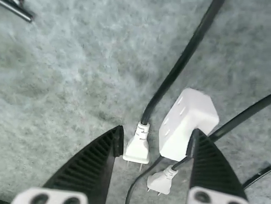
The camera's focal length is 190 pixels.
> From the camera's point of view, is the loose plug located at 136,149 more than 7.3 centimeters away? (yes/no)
yes
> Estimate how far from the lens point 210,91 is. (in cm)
13.5
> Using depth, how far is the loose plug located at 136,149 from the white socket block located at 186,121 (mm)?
59
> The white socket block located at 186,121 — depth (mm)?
120
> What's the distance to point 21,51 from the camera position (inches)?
5.1
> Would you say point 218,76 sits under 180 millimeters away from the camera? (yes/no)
yes
